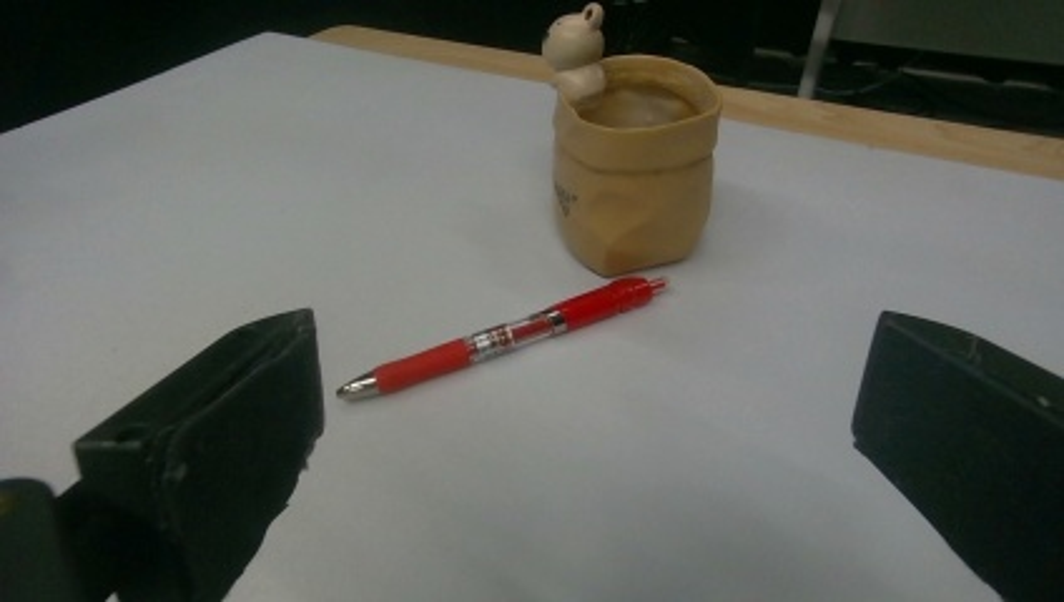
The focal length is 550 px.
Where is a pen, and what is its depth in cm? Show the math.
Position in the image: (626, 294)
Edges: (337, 396), (664, 280)
Apparent span = √((664 − 337)² + (396 − 280)²) = 347 px
Physical span ≈ 14.9 cm
Distance from the camera = focal length × physical span / apparent span = 550 × 14.9 / 347 = 23.6 cm
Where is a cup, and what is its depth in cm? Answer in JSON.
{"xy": [636, 136], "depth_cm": 20.9}
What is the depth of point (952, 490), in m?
0.072
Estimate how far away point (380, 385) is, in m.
0.218
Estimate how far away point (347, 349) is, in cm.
24.4
